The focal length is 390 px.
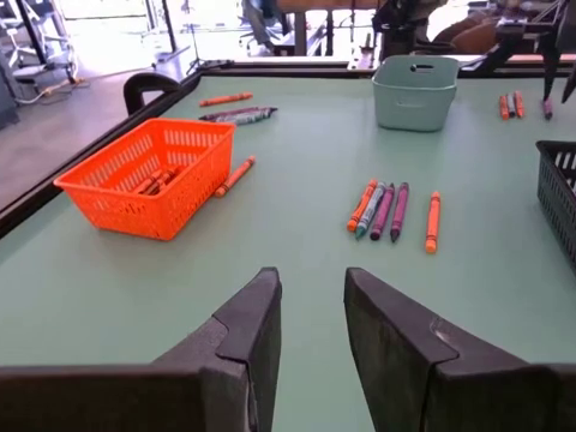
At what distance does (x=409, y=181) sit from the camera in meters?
0.400

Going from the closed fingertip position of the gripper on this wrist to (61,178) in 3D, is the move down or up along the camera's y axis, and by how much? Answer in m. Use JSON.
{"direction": "up", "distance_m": 0.053}

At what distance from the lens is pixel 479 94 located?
1.909 feet

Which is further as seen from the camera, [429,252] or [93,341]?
[429,252]

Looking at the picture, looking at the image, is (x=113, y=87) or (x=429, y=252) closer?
(x=429, y=252)

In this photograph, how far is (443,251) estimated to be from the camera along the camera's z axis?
311 millimetres

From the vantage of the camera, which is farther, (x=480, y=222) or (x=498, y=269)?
(x=480, y=222)

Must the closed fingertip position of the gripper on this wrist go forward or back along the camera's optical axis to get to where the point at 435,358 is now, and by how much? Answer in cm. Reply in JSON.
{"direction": "back", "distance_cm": 4.9}

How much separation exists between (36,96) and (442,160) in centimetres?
318.7

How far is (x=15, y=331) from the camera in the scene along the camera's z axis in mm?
265

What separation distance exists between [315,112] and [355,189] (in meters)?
0.221

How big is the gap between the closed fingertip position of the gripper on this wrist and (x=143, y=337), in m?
0.190

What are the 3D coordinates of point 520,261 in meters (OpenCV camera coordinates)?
(0.175, 0.034, 0.296)

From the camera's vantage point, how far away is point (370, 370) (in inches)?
3.34

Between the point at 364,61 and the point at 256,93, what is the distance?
220 millimetres

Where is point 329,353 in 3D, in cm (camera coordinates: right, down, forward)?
(2.5, 8.4, 23.9)

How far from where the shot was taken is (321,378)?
22.5 cm

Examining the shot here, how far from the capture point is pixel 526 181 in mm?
384

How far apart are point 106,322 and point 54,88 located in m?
3.302

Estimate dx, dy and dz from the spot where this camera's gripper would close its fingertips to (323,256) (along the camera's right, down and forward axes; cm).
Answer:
(2.2, 1.2, 20.6)

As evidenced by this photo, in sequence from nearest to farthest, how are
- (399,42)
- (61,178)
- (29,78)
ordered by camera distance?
(61,178), (399,42), (29,78)

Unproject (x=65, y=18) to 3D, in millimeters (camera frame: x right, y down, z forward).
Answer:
(-1912, -1695, 3264)

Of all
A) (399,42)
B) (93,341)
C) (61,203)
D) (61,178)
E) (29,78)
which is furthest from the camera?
(29,78)

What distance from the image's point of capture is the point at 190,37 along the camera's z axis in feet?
11.130

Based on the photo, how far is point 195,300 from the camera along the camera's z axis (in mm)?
282

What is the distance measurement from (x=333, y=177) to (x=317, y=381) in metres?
0.239

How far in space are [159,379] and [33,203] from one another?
1.427 feet
